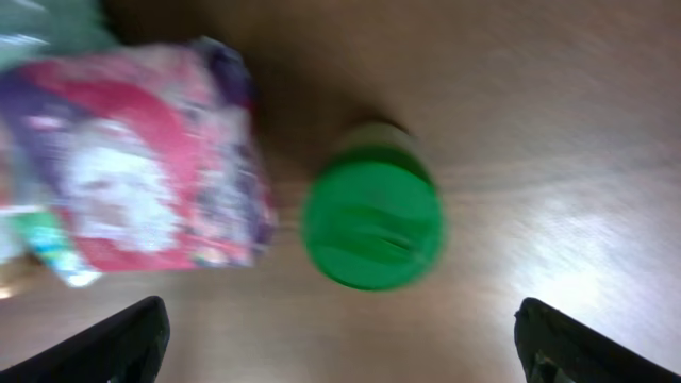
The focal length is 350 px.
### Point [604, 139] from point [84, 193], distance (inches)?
Somewhere around 11.8 in.

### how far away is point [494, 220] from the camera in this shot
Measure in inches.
9.3 in from the camera.

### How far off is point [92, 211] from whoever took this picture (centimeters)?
It's 18.8 cm away.

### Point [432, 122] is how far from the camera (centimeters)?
Close to 21.6 cm.

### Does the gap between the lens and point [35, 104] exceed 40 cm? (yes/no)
no

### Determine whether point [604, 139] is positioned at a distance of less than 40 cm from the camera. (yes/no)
yes

